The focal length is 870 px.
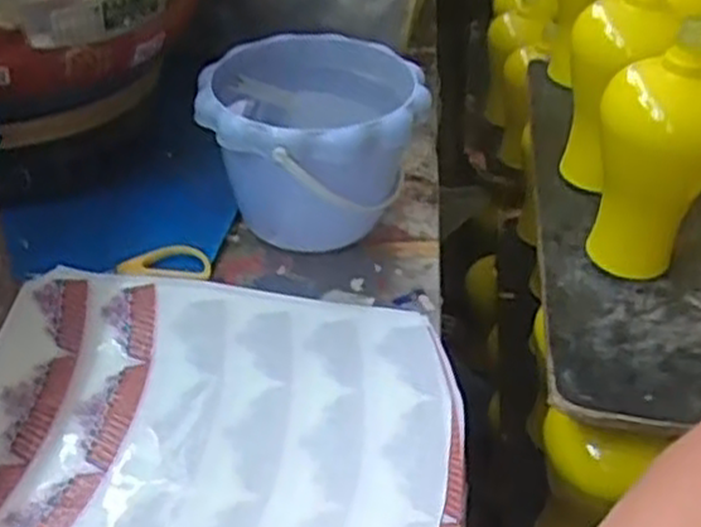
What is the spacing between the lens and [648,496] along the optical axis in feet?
1.111

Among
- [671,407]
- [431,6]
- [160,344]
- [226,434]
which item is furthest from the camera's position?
[431,6]

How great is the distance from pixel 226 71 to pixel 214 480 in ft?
0.979

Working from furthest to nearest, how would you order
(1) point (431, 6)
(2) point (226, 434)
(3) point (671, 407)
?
1. (1) point (431, 6)
2. (3) point (671, 407)
3. (2) point (226, 434)

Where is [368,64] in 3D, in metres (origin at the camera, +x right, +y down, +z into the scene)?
(0.013, -0.148, 0.645)

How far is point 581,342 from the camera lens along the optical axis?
2.169 feet

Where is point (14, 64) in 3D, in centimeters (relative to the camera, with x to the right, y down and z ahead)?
(-20.7, -12.3, 52.6)

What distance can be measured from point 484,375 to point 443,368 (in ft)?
2.325

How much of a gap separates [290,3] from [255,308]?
13.88 inches

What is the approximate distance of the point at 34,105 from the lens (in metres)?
0.574

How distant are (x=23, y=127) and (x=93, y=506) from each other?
0.282 meters

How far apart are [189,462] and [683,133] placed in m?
0.434

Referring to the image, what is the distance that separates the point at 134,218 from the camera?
0.670 metres

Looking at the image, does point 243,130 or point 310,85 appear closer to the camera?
point 243,130

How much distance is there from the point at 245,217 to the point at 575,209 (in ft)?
1.124

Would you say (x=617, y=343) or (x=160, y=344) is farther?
(x=617, y=343)

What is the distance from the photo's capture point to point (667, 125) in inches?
25.33

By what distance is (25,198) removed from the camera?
0.629 meters

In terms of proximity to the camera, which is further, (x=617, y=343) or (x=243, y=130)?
(x=617, y=343)

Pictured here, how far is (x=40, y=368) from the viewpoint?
0.516 meters

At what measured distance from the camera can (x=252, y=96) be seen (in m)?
0.654

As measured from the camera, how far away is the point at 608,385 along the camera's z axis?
0.629 metres

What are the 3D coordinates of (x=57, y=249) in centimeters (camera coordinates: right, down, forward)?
(-21.5, -1.1, 62.7)
